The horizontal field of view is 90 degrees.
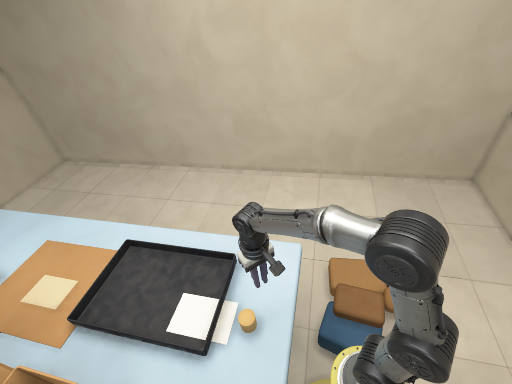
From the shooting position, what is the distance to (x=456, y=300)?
1.575m

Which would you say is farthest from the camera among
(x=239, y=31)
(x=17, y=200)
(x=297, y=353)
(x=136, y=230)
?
(x=17, y=200)

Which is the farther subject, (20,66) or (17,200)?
(17,200)

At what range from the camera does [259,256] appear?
56.4 cm

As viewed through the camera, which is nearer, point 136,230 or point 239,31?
point 136,230

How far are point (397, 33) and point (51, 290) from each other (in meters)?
2.478

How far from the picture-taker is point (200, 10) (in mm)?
1958

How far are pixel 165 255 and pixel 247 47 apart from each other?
1753mm

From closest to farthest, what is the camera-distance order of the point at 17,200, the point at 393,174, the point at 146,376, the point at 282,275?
the point at 146,376 < the point at 282,275 < the point at 393,174 < the point at 17,200

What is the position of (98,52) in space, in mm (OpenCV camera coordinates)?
(-1464, -1297, 2366)

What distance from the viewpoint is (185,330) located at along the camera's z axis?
0.862 meters

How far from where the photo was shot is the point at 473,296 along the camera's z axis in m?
1.582

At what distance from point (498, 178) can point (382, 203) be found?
0.864 meters

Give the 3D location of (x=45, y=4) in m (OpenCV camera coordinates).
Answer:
(-1.811, -1.613, 2.191)

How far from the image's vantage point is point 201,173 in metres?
2.918

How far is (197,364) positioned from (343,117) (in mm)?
2111

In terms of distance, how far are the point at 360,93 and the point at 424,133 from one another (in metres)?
0.668

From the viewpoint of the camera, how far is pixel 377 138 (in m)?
2.302

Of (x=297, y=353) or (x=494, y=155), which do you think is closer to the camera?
(x=297, y=353)

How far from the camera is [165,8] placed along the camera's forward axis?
200.3 cm

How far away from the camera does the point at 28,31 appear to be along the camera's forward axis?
93.97 inches

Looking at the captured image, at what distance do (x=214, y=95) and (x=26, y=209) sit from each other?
7.825 feet

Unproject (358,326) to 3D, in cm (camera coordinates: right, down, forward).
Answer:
(54.6, 71.6, 135.5)
